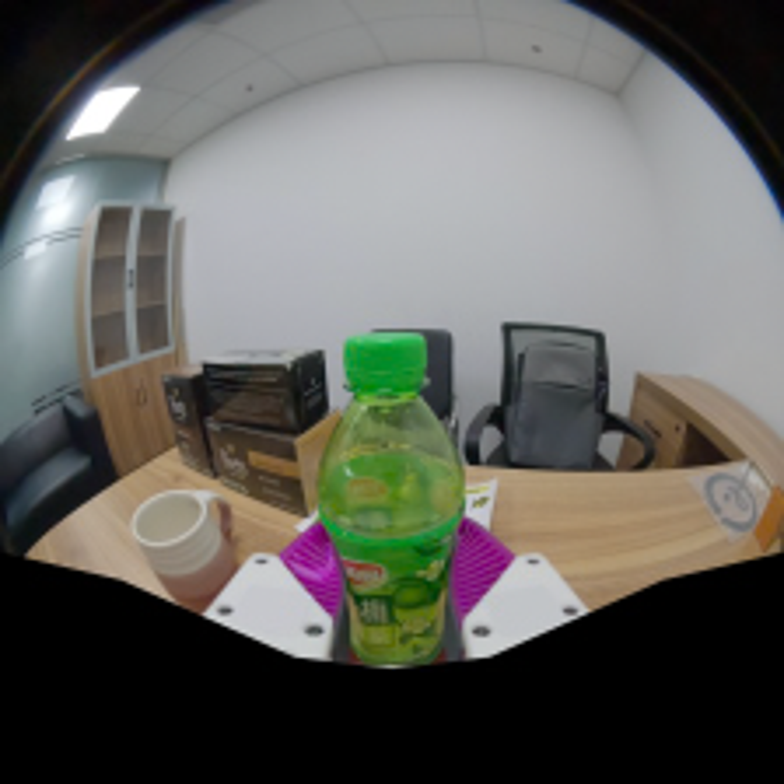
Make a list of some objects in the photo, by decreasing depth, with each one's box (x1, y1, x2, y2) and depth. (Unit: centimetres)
1. black mesh office chair: [374, 329, 458, 444]; 118.5 cm
2. black mesh office chair: [466, 322, 654, 469]; 84.7 cm
3. black cardboard box: [161, 364, 217, 476]; 32.2 cm
4. black cardboard box: [206, 413, 340, 514]; 29.3 cm
5. black cardboard box: [203, 350, 329, 434]; 27.0 cm
6. white pink mug: [133, 490, 238, 602]; 15.3 cm

